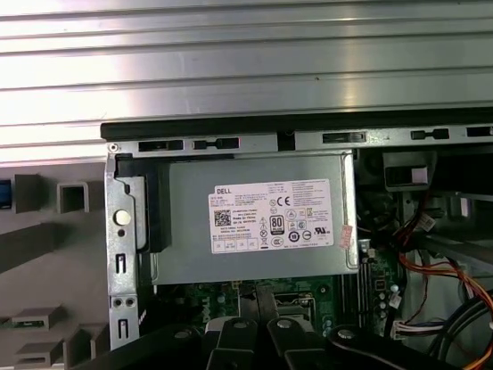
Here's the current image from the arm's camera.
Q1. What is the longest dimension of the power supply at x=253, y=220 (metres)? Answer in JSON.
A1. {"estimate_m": 0.116}

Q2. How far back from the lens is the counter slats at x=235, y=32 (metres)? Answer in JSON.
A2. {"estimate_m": 0.386}

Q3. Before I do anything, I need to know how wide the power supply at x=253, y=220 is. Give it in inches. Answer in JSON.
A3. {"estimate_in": 3.0}

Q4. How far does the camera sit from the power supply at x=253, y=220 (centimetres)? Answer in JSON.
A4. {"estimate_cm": 22.1}

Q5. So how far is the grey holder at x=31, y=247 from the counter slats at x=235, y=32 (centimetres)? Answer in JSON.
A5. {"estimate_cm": 29.9}

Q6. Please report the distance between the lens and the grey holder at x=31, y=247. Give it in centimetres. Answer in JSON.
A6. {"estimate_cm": 32.7}

